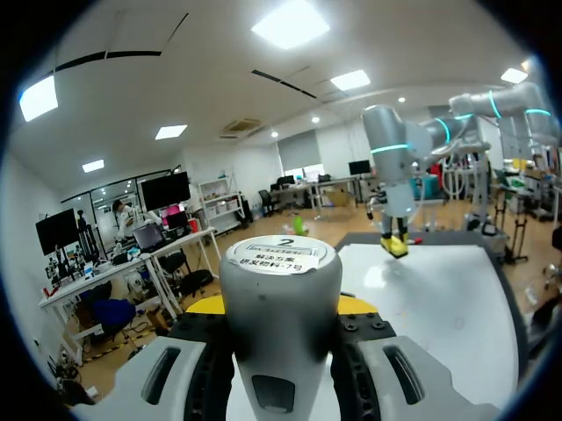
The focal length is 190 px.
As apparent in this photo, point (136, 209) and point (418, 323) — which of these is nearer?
point (418, 323)

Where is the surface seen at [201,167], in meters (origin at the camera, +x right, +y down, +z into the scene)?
(-2.261, -1.349, 4.515)

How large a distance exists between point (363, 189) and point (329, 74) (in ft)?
10.523

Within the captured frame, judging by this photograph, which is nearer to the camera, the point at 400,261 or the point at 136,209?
the point at 400,261

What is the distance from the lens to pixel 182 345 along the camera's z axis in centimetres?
4.9

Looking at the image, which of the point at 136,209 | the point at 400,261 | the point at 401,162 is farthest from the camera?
the point at 136,209

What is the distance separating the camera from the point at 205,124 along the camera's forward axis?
329.6cm

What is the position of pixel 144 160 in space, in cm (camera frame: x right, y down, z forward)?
(-391.2, -156.1, 388.5)

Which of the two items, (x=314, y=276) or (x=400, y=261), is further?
(x=400, y=261)

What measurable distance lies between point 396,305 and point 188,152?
204.27 inches

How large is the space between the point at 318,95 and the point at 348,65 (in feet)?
3.677

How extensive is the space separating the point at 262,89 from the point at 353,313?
127.57 inches

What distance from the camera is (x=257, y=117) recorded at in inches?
145.44

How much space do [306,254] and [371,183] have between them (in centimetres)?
503.7

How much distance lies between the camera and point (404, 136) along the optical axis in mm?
358

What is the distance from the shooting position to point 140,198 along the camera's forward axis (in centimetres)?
414.3

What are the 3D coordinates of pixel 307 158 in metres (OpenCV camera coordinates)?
(0.689, -1.846, 5.603)

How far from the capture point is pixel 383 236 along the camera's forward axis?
1.596 ft

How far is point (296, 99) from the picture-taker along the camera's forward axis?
3.139 meters

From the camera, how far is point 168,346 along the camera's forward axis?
4.5 cm

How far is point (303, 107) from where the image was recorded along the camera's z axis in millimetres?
3616

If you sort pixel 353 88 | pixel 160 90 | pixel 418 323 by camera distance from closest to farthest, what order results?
pixel 418 323 → pixel 160 90 → pixel 353 88

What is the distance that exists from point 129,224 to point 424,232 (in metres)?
3.206
